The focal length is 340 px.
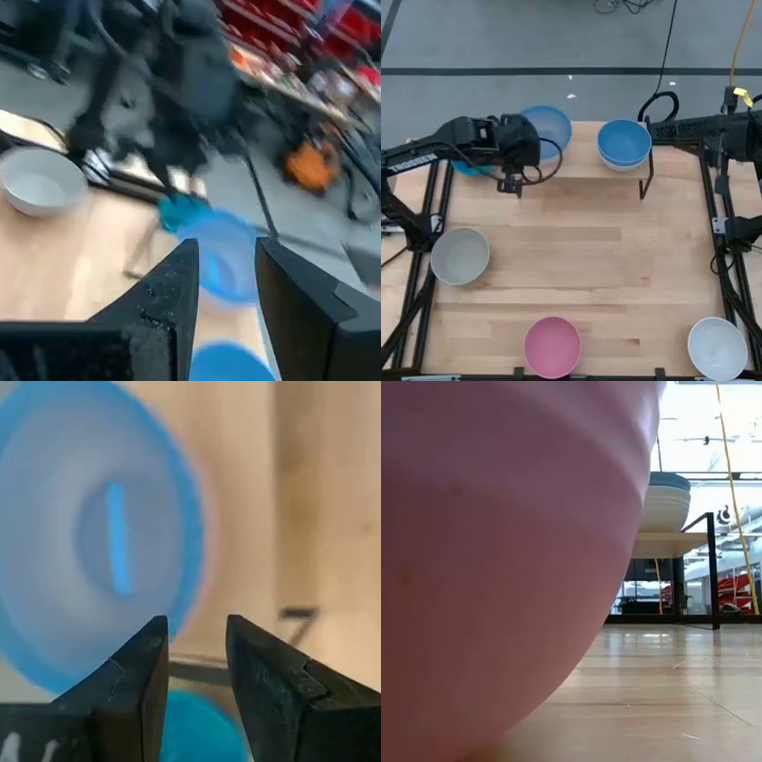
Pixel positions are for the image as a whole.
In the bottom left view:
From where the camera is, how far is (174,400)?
0.770 feet

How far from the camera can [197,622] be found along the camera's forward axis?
0.242 m

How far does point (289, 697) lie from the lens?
0.065m

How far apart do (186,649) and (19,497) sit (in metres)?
0.159

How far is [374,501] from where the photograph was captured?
0.317 metres

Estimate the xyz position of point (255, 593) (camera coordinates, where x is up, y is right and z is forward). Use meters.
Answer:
(-0.014, 0.041, 0.222)

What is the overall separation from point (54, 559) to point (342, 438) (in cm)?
27.7

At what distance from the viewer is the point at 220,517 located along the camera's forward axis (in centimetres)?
22.8

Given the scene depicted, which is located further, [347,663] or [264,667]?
[347,663]

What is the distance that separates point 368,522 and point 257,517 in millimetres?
159

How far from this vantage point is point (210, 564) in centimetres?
23.4

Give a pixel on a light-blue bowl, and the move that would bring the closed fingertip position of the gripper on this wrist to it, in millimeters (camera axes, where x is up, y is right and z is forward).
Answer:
[83, 540], offset (44, -86, 150)

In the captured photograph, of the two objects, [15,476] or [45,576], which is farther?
[45,576]

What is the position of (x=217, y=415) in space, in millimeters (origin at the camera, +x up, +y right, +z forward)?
(101, 17, 223)

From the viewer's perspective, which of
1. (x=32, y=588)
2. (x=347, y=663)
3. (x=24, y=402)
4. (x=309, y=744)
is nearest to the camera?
(x=309, y=744)

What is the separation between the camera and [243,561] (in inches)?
8.83

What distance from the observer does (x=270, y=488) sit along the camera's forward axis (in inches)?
8.37

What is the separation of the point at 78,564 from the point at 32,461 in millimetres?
81
